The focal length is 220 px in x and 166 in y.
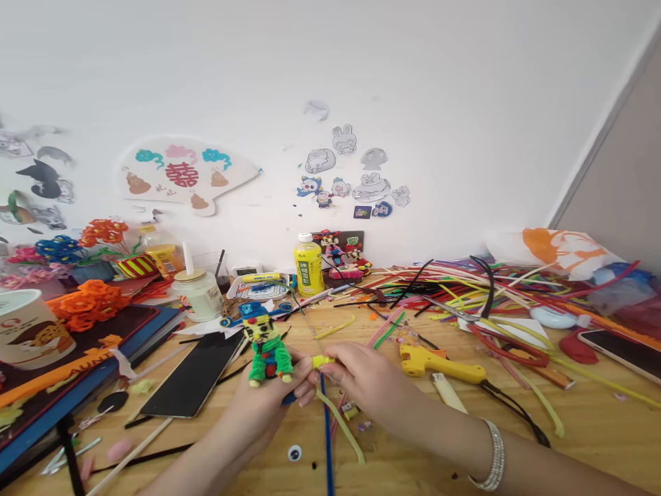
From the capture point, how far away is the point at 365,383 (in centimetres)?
20.0

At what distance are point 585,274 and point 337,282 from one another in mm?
491

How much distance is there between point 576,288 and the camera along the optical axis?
1.660 ft

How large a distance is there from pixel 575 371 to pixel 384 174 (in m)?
0.560

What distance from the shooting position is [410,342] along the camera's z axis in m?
0.365

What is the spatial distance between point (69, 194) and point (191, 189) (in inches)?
11.05

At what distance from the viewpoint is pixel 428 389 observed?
1.030 feet

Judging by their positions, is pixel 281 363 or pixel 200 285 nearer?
pixel 281 363

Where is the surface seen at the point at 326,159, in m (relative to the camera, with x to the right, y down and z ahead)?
(-0.010, -0.264, 0.494)

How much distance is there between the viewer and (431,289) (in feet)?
1.681

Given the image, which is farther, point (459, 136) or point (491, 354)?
point (459, 136)

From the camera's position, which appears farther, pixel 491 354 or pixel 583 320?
pixel 583 320

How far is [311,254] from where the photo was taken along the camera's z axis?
465 millimetres

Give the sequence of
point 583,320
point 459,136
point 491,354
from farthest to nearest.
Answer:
1. point 459,136
2. point 583,320
3. point 491,354

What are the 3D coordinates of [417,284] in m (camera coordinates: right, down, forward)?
(0.202, 0.114, 0.519)

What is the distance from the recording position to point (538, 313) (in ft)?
1.434

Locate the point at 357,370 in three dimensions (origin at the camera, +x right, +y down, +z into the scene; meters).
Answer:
(0.025, 0.153, 0.207)

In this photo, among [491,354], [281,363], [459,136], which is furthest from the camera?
[459,136]

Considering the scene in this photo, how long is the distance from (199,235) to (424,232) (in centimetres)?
61.1

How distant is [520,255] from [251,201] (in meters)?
0.711

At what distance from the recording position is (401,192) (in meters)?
0.552

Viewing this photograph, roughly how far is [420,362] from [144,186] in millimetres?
718

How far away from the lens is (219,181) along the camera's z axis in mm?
497
